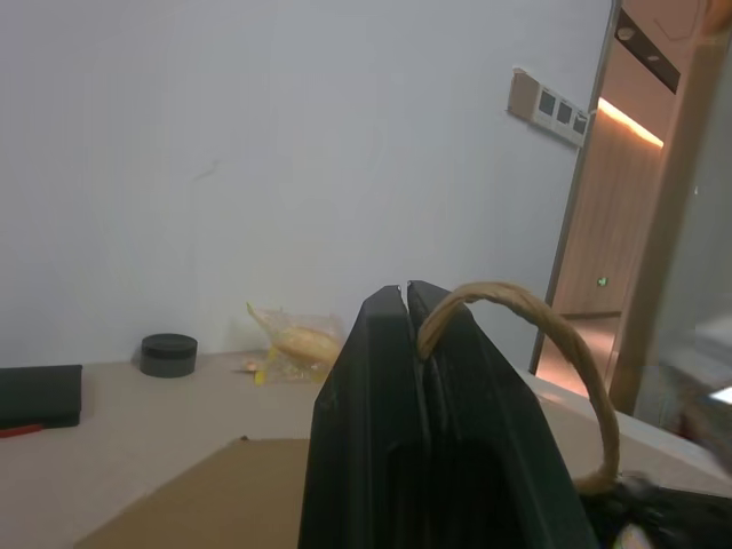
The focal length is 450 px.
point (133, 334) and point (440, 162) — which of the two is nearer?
point (133, 334)

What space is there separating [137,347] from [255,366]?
5.78 inches

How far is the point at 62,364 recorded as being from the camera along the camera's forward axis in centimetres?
50.9

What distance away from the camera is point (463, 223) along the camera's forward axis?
35.45 inches

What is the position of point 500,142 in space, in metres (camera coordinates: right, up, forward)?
(0.269, 0.267, 0.909)

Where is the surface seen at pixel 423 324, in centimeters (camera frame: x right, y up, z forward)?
(0.9, -0.8, 6.9)

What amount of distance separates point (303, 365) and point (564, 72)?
853 millimetres

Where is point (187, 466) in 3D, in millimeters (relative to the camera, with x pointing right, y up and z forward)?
(-148, -158, 366)

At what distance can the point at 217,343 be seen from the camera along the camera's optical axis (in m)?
0.623

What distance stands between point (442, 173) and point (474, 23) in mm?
270

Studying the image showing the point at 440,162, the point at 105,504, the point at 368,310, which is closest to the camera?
the point at 368,310

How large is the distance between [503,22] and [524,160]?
0.277 m

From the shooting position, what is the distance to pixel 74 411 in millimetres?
403

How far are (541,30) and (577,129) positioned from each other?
25.4 centimetres

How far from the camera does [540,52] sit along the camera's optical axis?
90.7cm

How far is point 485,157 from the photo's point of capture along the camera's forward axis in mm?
894

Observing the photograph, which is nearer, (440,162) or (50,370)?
(50,370)

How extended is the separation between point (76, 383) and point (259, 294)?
258mm

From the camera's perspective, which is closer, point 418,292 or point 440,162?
point 418,292

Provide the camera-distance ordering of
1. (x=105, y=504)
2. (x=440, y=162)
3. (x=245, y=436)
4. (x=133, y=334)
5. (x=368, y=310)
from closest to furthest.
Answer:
1. (x=368, y=310)
2. (x=105, y=504)
3. (x=245, y=436)
4. (x=133, y=334)
5. (x=440, y=162)

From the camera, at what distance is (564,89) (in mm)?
985

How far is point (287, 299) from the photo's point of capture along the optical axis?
68.2cm

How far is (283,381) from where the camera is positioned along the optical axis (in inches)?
22.69
